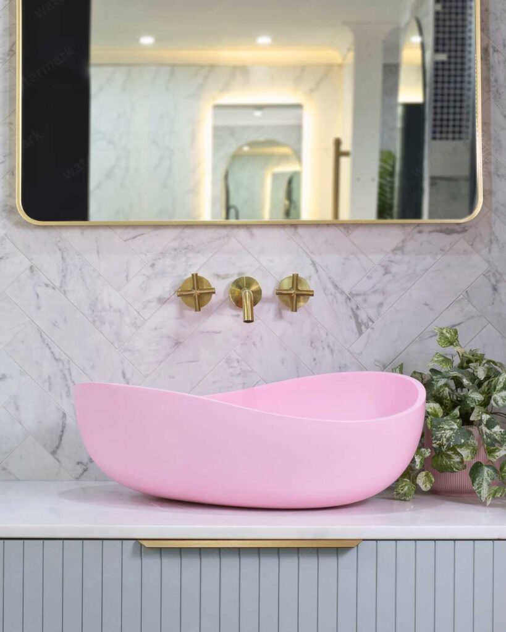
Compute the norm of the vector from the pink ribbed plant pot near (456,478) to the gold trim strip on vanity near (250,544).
1.5 ft
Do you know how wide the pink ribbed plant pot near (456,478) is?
0.4 ft
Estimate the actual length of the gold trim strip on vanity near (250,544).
1.1 ft
